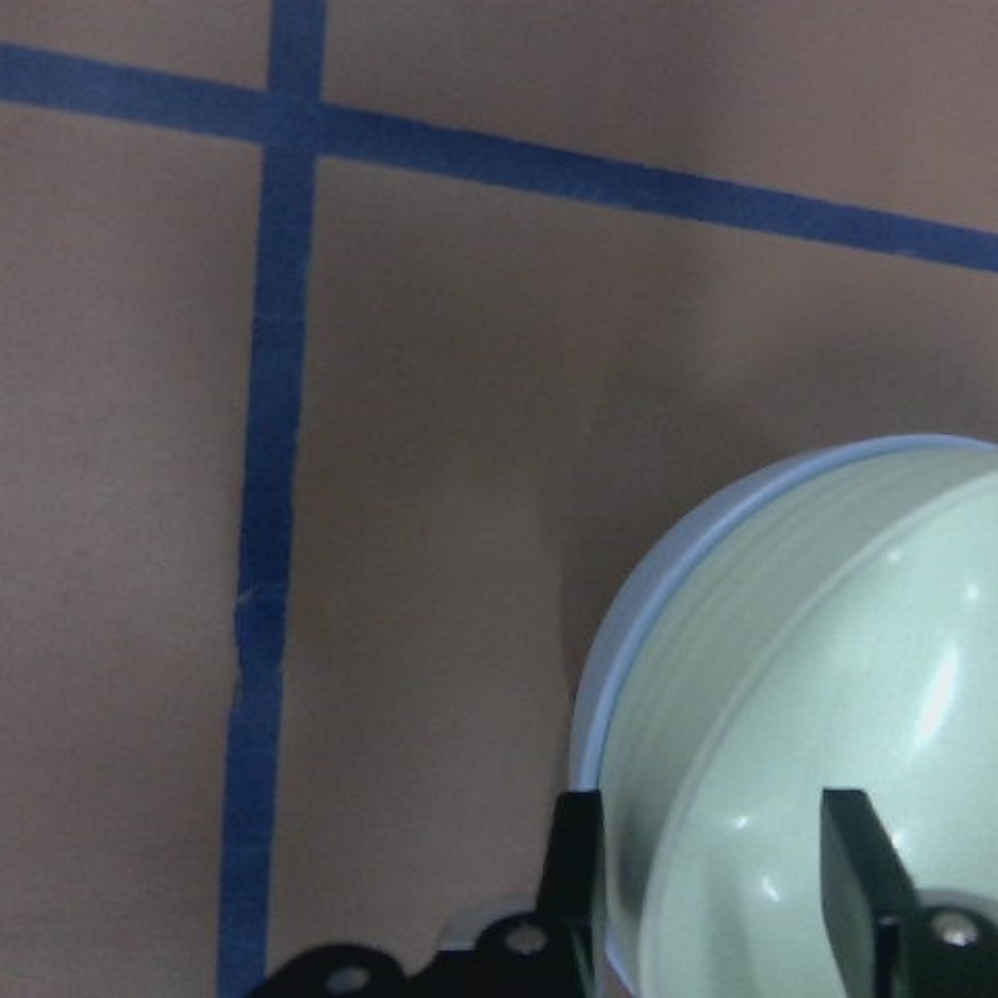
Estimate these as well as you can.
Report the distance the green bowl located at column 949, row 633 lies ahead of the fingertips along the gripper's heading. [meters]
=> 0.077
Check the wrist cam and decide if the hand goes up or down to aim at the green bowl located at column 949, row 633.
=> up
Sideways adjustment for the green bowl located at column 949, row 633, in meters?
=> 0.063 right
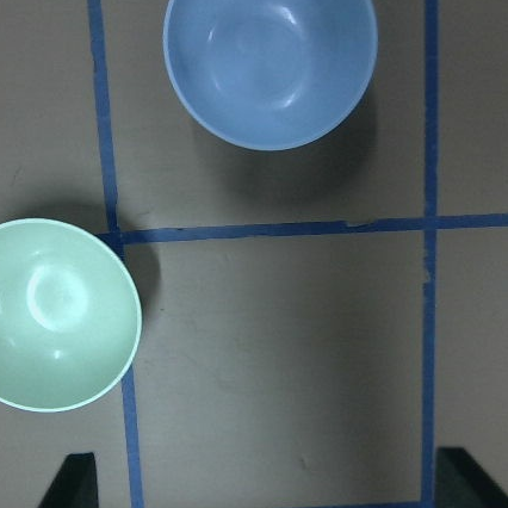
Report the distance the green bowl located at column 42, row 308 lies ahead of the fingertips along the gripper's heading. [meters]
=> 0.263
Sideways adjustment for the green bowl located at column 42, row 308, in meters?
=> 0.150 left
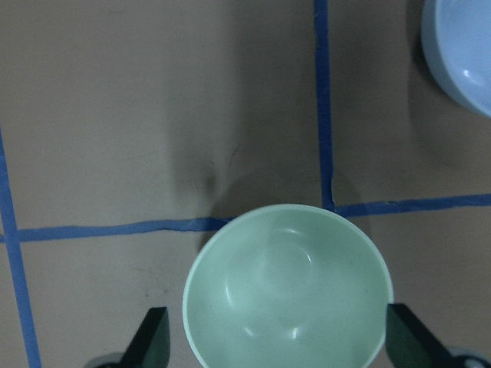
Report the distance the green bowl located at column 288, row 287 lies ahead of the fingertips along the gripper's heading. [meters]
=> 0.114
Sideways adjustment for the green bowl located at column 288, row 287, in meters?
=> 0.019 right
